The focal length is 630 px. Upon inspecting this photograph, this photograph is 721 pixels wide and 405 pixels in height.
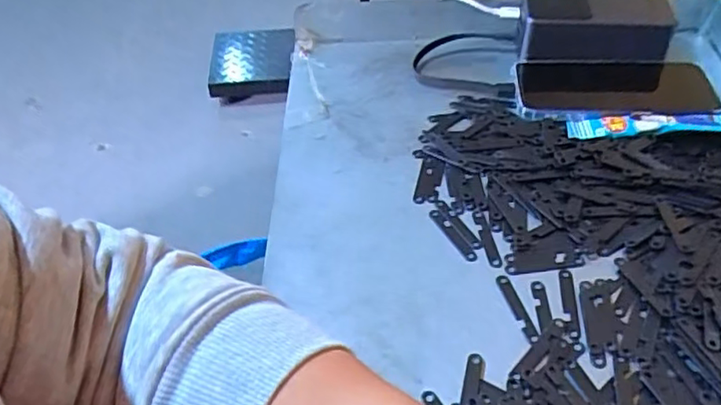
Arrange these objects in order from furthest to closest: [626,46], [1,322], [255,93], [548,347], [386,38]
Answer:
[255,93] → [386,38] → [626,46] → [548,347] → [1,322]

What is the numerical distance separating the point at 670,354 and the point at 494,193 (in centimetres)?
15.6

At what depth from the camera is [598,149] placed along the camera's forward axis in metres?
0.47

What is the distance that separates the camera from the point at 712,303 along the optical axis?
36.7 centimetres

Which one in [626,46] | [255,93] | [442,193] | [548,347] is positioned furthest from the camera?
[255,93]

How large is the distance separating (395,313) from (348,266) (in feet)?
0.16

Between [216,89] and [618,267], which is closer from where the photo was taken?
[618,267]

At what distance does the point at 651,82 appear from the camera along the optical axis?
1.848ft

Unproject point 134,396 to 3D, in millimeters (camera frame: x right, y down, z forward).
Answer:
(-102, 88, 283)

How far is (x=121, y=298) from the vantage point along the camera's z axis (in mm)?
301

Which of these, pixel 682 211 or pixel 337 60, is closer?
pixel 682 211

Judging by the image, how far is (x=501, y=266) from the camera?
1.339 ft

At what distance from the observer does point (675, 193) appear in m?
0.43

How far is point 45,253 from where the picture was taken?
0.28 metres

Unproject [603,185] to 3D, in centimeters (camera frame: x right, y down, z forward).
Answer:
(17.3, -1.2, 44.6)

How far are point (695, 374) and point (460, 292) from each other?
0.14 m

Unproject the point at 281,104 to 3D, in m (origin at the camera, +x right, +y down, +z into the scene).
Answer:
(-0.224, -0.275, 1.765)

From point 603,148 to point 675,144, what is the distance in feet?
0.17

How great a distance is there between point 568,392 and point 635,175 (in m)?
0.18

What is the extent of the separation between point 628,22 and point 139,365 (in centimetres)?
47.6

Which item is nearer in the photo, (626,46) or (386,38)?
(626,46)

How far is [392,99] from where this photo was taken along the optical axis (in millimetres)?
539

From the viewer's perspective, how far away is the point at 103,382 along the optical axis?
0.29 m
